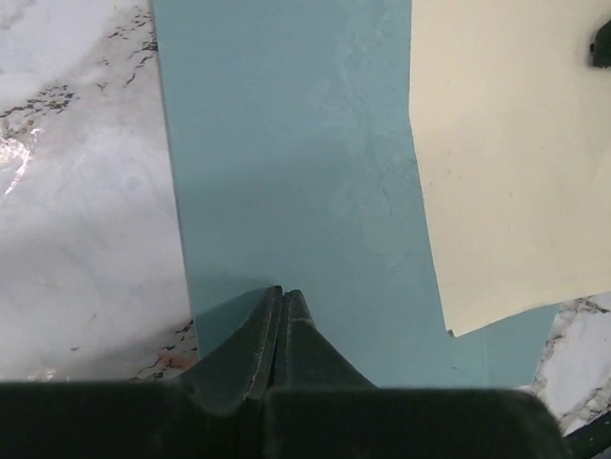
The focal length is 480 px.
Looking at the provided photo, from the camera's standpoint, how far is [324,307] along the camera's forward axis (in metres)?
0.159

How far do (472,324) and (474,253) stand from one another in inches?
1.08

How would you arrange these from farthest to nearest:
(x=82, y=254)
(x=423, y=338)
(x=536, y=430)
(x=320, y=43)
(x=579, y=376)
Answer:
(x=579, y=376)
(x=423, y=338)
(x=320, y=43)
(x=82, y=254)
(x=536, y=430)

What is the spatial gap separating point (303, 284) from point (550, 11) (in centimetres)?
13.9

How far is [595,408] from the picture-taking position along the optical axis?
0.710ft

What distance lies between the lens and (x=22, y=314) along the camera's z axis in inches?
4.97

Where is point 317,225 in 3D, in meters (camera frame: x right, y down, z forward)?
(0.004, -0.001, 0.156)

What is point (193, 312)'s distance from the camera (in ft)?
0.472

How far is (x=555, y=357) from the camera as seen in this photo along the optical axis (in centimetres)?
20.4

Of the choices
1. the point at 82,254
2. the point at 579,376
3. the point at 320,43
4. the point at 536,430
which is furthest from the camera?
the point at 579,376

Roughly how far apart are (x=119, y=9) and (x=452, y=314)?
0.147 metres

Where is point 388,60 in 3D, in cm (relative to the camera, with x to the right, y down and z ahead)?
(2.8, -5.6, 16.1)

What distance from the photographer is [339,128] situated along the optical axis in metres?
0.156

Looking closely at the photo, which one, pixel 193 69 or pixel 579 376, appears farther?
pixel 579 376

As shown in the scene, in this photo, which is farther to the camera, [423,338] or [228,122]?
[423,338]

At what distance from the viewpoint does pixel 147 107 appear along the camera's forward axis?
0.136 metres

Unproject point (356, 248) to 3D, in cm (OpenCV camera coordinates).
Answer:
(1.7, 0.6, 16.1)

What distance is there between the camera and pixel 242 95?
145 millimetres

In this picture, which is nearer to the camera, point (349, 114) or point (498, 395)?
point (498, 395)

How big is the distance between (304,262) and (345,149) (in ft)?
0.128

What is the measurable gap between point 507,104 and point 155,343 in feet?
0.483

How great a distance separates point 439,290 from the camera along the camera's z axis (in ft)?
0.573
